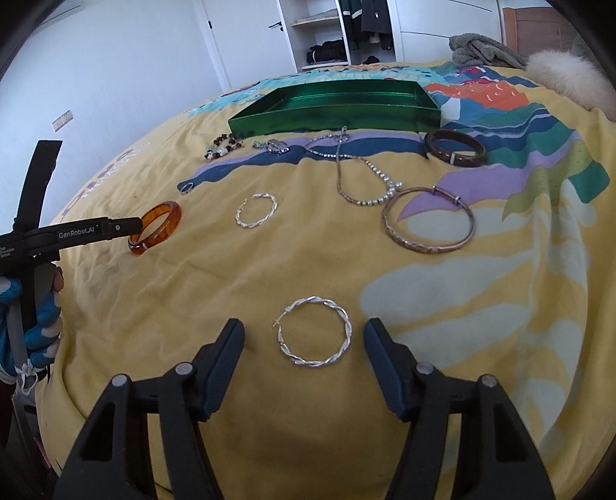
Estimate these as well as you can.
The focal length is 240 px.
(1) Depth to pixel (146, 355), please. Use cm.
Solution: 12.8 cm
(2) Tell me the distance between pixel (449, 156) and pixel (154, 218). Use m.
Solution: 0.333 m
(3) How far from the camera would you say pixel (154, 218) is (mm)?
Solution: 244 mm
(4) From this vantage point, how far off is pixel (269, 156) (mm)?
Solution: 258 mm
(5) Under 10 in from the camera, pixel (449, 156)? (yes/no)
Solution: yes
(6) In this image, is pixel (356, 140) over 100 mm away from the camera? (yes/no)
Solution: yes
